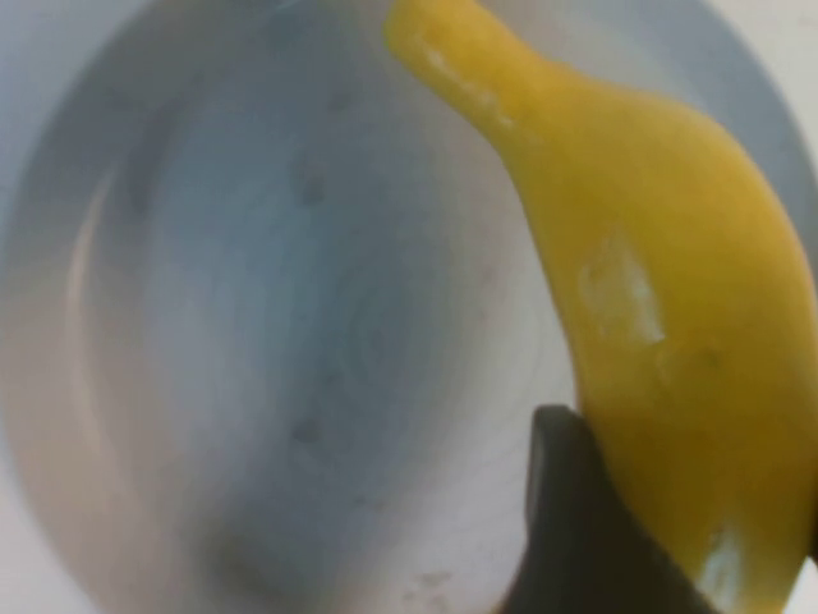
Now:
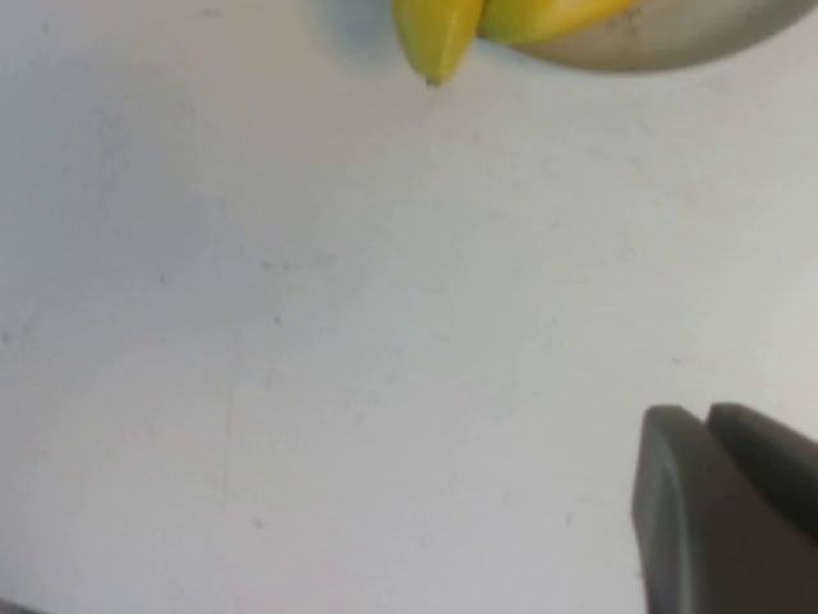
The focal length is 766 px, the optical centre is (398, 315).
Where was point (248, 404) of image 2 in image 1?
out of view
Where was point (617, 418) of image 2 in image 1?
out of view
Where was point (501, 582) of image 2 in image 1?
out of view
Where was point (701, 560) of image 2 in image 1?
on the gripper
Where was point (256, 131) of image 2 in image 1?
out of view
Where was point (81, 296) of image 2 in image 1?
out of view
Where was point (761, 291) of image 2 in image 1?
out of view
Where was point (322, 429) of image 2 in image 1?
out of view
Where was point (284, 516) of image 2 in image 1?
out of view
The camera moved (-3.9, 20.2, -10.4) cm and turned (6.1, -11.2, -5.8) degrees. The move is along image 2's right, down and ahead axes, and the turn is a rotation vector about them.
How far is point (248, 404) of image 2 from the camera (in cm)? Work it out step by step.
In image 1: out of view, so can't triangulate
Depth: about 33.8 cm
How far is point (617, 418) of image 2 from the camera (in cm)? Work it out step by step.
In image 1: out of view, so can't triangulate
Depth: about 32.4 cm
